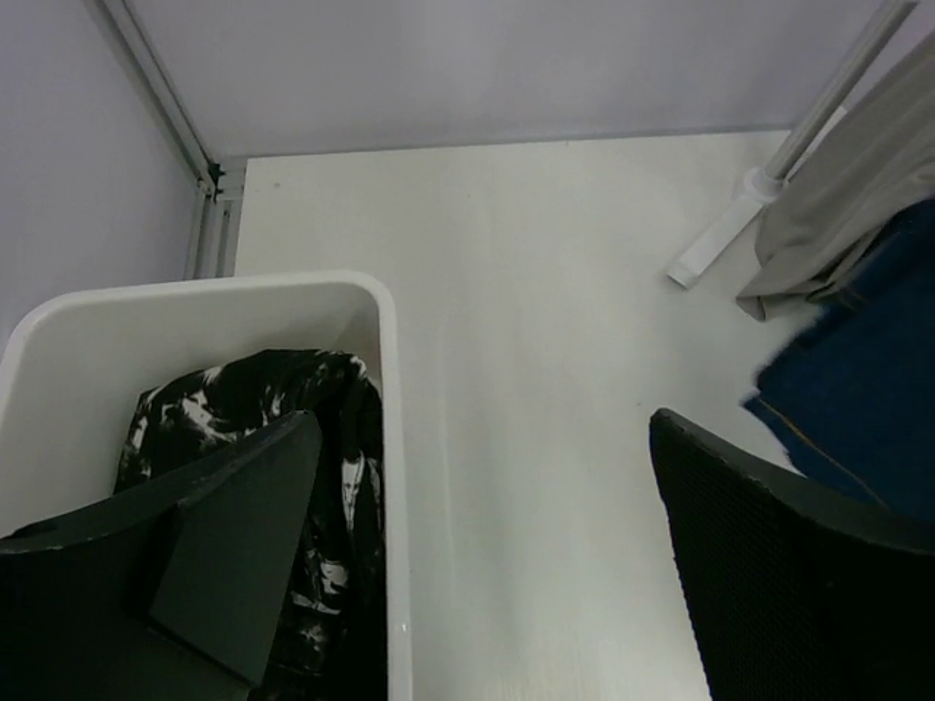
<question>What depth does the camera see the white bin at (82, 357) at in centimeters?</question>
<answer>44.1</answer>
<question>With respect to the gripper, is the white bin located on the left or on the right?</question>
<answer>left</answer>
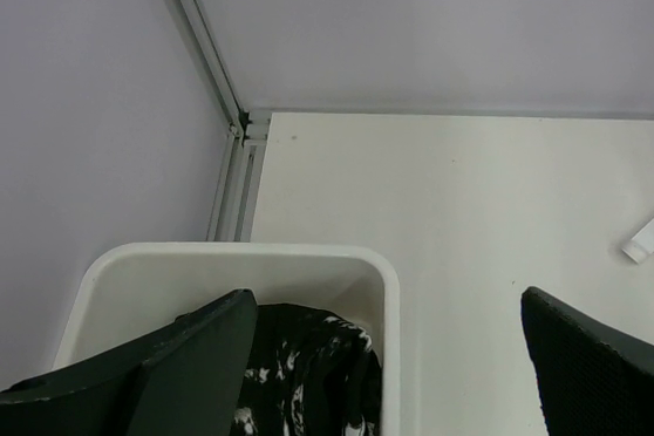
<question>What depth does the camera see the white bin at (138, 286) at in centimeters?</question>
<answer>43.1</answer>
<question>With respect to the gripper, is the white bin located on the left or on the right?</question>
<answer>left</answer>
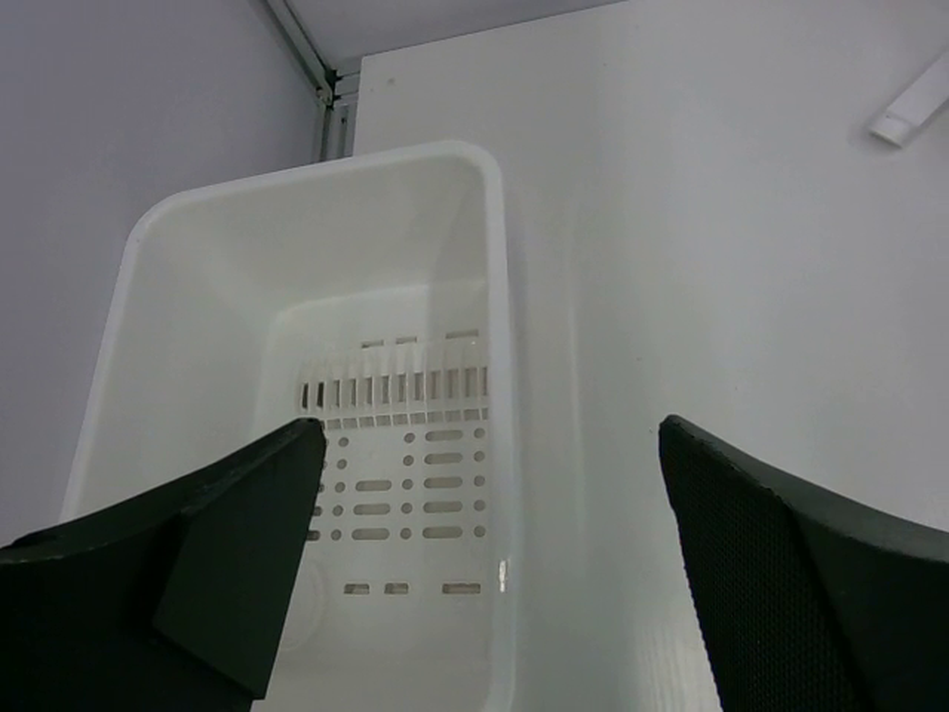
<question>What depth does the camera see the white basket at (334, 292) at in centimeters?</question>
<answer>52.1</answer>
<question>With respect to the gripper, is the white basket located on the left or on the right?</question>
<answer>left</answer>
